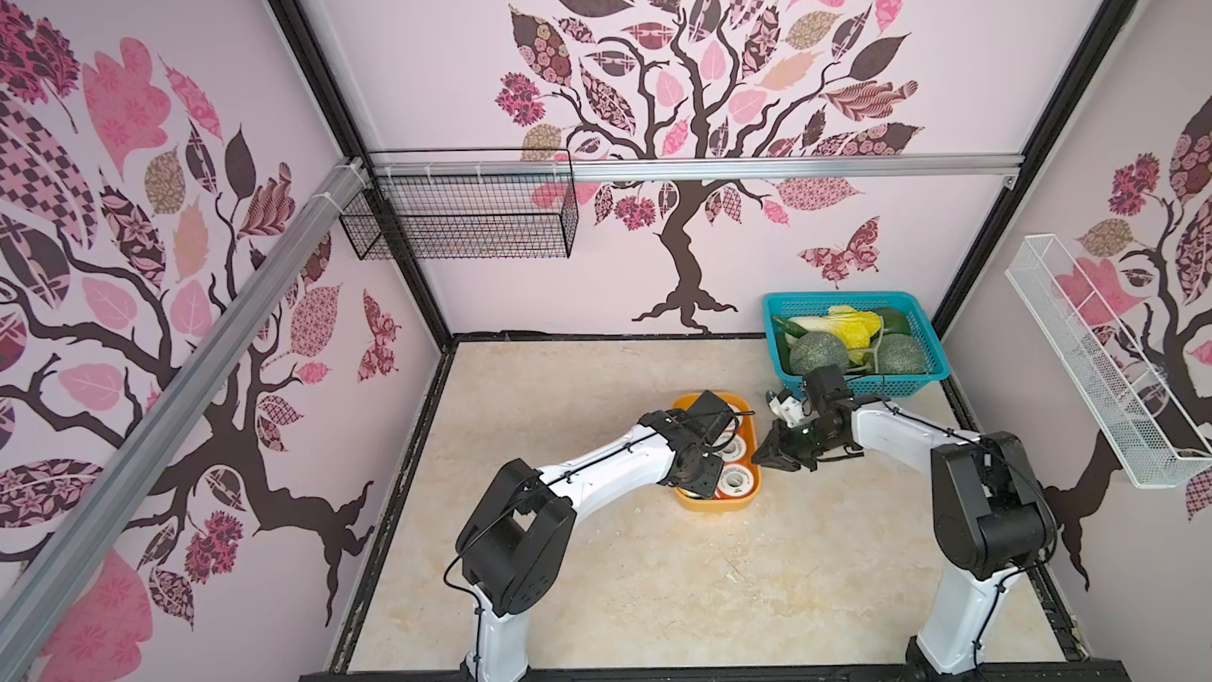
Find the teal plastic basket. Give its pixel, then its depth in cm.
(778, 304), 118.3 cm
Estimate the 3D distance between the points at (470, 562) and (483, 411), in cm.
64.9
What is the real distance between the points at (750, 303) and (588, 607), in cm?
74.3
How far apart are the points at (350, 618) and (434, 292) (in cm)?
68.1
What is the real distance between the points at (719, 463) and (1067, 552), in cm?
62.6
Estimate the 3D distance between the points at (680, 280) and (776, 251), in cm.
22.4
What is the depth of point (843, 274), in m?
1.17
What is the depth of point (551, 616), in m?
0.84
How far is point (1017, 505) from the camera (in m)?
0.53
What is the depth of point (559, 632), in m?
0.83
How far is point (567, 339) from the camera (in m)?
1.26
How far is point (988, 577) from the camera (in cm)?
53.0
